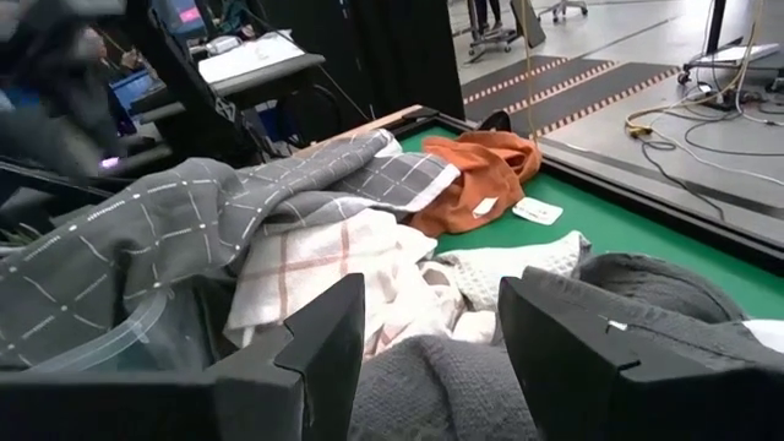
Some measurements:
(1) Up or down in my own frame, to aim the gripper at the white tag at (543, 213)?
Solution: The gripper should go down.
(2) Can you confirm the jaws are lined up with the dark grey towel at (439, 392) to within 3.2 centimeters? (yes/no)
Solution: No.
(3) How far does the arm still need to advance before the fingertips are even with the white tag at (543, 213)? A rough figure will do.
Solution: ~34 centimeters.
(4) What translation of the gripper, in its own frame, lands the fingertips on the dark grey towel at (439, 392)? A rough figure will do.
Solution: 1 centimeter right, 7 centimeters down, 3 centimeters forward.
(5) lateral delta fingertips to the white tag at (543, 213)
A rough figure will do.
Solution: 16 centimeters right.
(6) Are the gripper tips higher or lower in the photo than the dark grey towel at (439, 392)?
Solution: The gripper tips are higher in the photo.
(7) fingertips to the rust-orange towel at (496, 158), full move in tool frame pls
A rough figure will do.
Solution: 11 centimeters right, 4 centimeters down, 39 centimeters forward.
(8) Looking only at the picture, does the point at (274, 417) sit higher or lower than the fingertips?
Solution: The point at (274, 417) is lower in the picture.
